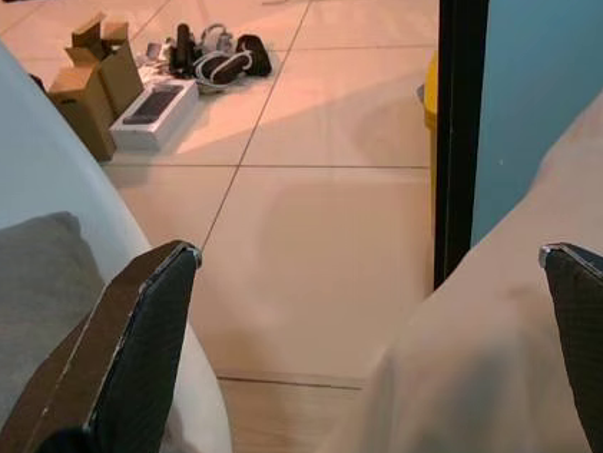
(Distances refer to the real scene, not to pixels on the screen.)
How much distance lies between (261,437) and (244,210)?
47.1 cm

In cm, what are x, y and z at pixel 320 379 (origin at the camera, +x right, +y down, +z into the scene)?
(2.8, 21.9, 86.9)

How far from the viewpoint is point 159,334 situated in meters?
0.091

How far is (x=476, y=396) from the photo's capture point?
13.9cm

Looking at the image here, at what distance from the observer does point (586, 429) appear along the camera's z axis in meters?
0.094

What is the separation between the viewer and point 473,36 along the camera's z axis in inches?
17.36

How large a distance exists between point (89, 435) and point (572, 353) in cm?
7.6

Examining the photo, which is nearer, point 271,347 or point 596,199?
point 596,199

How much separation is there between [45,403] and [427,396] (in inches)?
3.98

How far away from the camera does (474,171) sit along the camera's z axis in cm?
53.2

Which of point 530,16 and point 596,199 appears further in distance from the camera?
point 530,16

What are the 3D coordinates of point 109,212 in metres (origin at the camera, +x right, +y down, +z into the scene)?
(-0.163, -0.013, 0.514)

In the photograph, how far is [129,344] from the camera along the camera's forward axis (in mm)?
81

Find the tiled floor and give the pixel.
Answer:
[304, 131]

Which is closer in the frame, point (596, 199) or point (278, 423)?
point (596, 199)

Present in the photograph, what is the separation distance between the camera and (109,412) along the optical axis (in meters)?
0.074

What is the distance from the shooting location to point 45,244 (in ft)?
1.515

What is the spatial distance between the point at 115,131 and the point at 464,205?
101.6 centimetres
